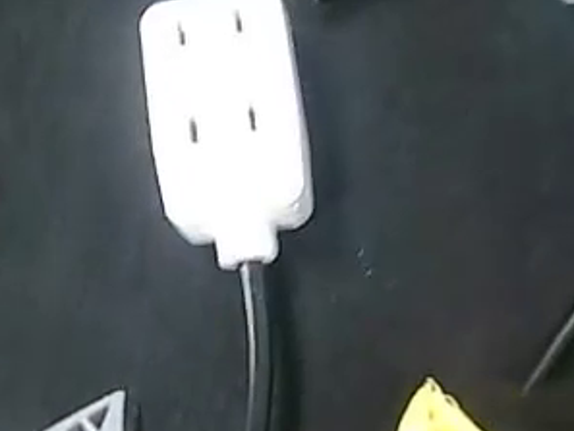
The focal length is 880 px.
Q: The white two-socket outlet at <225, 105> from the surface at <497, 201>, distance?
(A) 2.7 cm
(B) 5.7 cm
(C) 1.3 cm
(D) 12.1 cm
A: (B)
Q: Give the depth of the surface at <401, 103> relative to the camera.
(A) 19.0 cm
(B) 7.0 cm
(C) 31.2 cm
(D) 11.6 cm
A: (A)
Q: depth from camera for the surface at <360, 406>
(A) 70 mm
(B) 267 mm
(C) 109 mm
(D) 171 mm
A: (D)
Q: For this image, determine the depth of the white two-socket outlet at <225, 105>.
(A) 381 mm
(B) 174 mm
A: (B)
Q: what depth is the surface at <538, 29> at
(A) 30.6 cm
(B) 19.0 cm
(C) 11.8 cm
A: (B)
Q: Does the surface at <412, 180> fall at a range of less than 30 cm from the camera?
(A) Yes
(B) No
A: (A)
